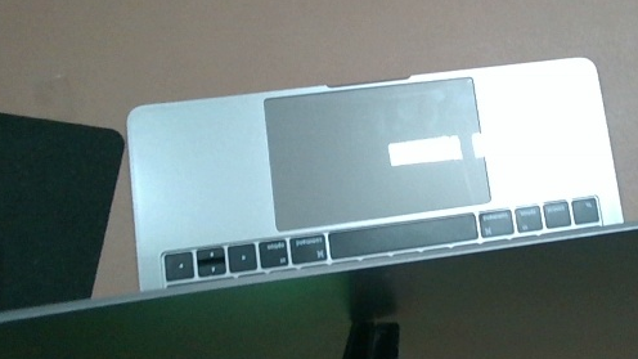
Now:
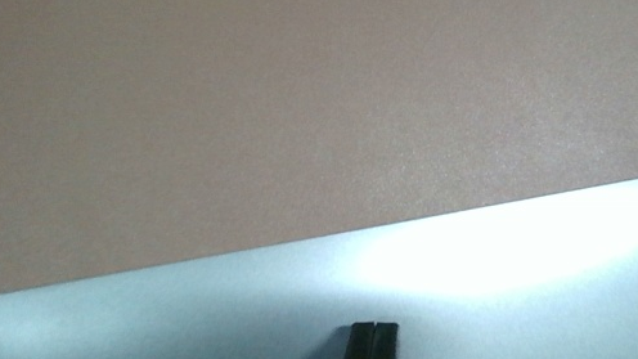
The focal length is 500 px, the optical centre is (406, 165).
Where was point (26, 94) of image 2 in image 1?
[172, 1]
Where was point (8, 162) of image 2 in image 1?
[164, 38]
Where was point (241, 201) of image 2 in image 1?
[288, 65]
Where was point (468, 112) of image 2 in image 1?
[421, 21]
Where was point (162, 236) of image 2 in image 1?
[245, 81]
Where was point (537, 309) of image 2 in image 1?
[451, 131]
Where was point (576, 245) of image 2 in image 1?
[477, 98]
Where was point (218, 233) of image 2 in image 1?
[275, 81]
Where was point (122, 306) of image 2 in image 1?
[226, 113]
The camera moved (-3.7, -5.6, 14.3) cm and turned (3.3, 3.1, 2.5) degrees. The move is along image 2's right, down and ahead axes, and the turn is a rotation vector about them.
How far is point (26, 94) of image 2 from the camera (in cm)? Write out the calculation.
Same point in image 1: (172, 1)
Lens distortion: small
With the camera's turn undone = (172, 1) rotated by (-3.3, -3.1, -2.5) degrees = (136, 39)
Disparity in x = 136 − 26 = 110 px
Pixels from centre = 136 − 406 = -270 px
Depth = (focal length × move right − pixels from centre × move ahead) ÷ disparity = (500 × (-3.7) − (-270) × 14.3) ÷ 110 = (-1850 − (-3861)) ÷ 110 = 2011 ÷ 110 = 18.3 cm
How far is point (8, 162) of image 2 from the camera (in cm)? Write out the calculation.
Same point in image 1: (164, 38)
Lens distortion: small
With the camera's turn undone = (164, 38) rotated by (-3.3, -3.1, -2.5) degrees = (128, 76)
Disparity in x = 128 − 8 = 120 px
Pixels from centre = 128 − 406 = -278 px
Depth = (focal length × move right − pixels from centre × move ahead) ÷ disparity = (500 × (-3.7) − (-278) × 14.3) ÷ 120 = (-1850 − (-3975.4)) ÷ 120 = 2125.4 ÷ 120 = 17.7 cm
